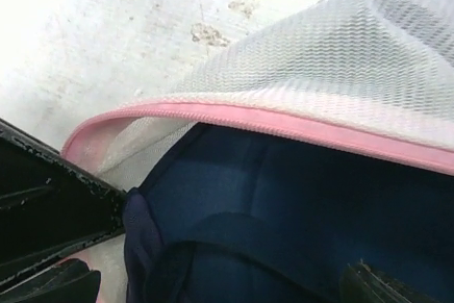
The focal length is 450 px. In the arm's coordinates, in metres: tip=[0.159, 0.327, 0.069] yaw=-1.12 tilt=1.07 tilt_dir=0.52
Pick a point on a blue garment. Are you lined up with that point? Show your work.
Blue garment: pixel (257, 209)
Spot straight below the gripper: (216, 270)
Gap right in the image: about 0.014 m
Gap up in the image: about 0.020 m
Image right, in the arm's axes = (cos(yaw), sin(yaw)) = (cos(-1.12), sin(-1.12)) = (0.436, -0.900)
Image up, in the arm's axes = (-sin(yaw), cos(yaw)) = (0.900, 0.436)
Move = gap right * image right + gap up * image up = 0.014 * (0.436, -0.900) + 0.020 * (0.900, 0.436) = (0.024, -0.004) m
Target = tip + move = (0.159, 0.327) + (0.024, -0.004) = (0.183, 0.323) m
Distance to move = sqrt(0.024^2 + (-0.004)^2) = 0.024 m
Lined up (within 0.02 m)? 0.024 >= 0.02, so no
